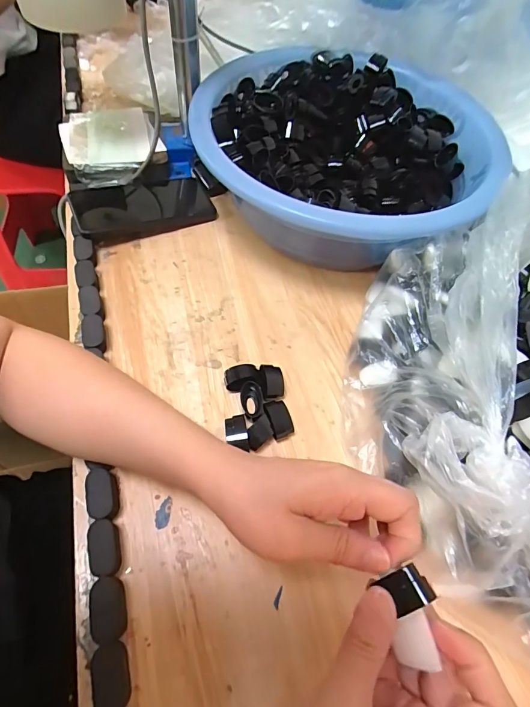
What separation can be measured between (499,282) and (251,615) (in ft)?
0.987

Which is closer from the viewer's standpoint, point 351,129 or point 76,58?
point 351,129

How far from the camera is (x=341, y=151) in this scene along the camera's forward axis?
497 millimetres

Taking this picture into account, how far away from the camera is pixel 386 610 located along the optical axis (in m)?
0.184

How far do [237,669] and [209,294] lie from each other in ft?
1.060

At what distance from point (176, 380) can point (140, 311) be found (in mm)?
93

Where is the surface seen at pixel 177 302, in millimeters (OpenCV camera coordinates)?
(-95, -56, 409)

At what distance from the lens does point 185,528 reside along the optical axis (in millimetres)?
292

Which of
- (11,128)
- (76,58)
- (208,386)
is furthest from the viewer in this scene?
(11,128)

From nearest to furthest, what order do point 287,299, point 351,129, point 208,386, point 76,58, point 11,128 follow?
point 208,386 → point 287,299 → point 351,129 → point 76,58 → point 11,128

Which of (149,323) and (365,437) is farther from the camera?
(149,323)

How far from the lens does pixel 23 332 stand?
296 mm

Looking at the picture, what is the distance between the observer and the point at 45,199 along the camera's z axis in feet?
4.013

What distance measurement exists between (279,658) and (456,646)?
0.135 meters

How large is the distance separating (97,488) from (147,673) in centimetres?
12.4

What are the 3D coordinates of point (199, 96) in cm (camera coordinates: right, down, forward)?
(-7.7, -29.9, 44.0)

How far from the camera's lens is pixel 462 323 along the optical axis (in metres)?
0.281

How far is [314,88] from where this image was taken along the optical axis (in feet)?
1.686

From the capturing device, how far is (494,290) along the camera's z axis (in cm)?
28.2

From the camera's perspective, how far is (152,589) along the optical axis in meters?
0.270

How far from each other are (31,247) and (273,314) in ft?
4.343

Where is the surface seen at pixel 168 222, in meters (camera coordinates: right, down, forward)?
(-0.115, -0.157, 0.453)

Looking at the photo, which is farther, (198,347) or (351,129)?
(351,129)
